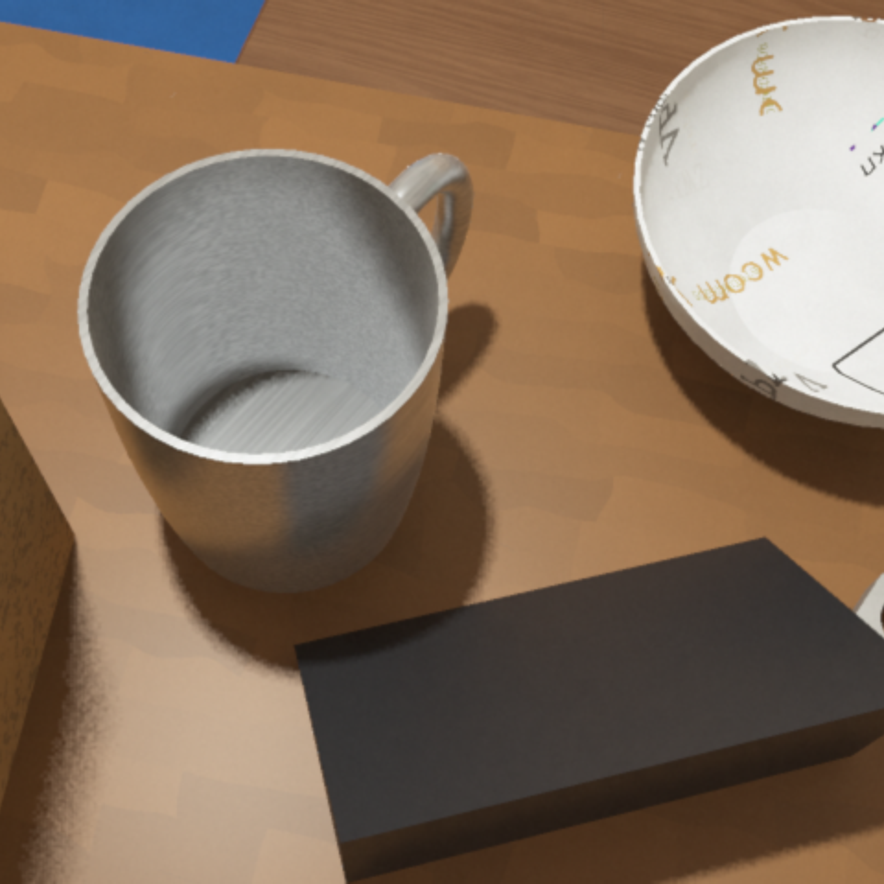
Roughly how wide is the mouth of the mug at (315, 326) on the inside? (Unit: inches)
3.1 inches
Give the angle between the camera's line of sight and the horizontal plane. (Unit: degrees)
64°
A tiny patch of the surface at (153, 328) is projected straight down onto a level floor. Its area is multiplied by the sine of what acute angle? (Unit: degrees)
3°
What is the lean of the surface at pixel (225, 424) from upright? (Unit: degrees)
90°
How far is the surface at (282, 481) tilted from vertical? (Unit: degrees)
0°
